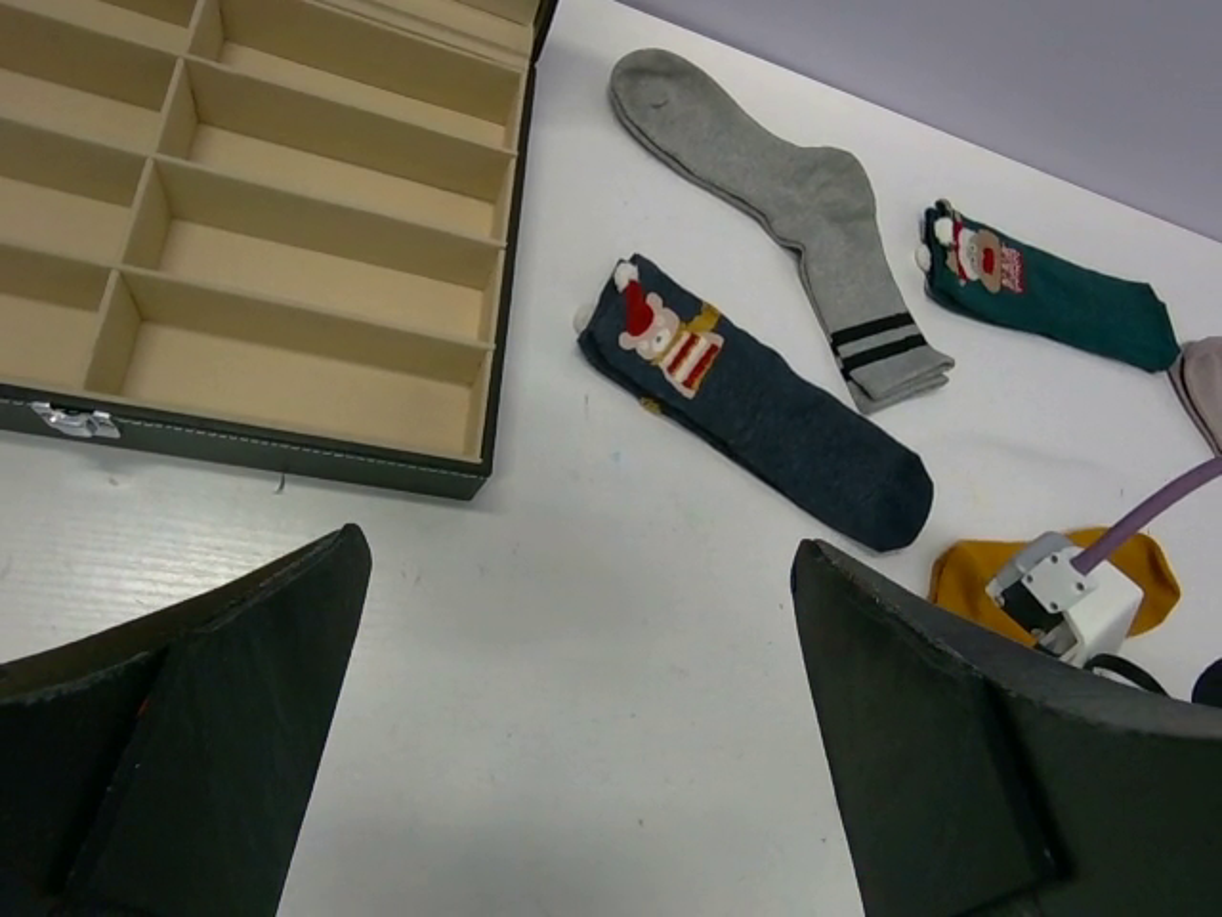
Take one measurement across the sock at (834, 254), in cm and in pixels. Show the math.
Physical size ≈ 29.6 cm
Edges: (664, 51), (942, 384)
Apparent size = √((942 - 664)² + (384 - 51)²) = 434 px
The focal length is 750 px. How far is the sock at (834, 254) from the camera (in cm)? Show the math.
Depth = focal length × physical size / apparent size = 750 × 29.6 / 434 = 51.2 cm
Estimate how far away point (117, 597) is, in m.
0.318
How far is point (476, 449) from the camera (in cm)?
34.9
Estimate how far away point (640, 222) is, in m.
0.478
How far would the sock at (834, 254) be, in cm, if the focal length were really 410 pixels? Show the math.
Depth = focal length × physical size / apparent size = 410 × 29.6 / 434 = 28.0 cm
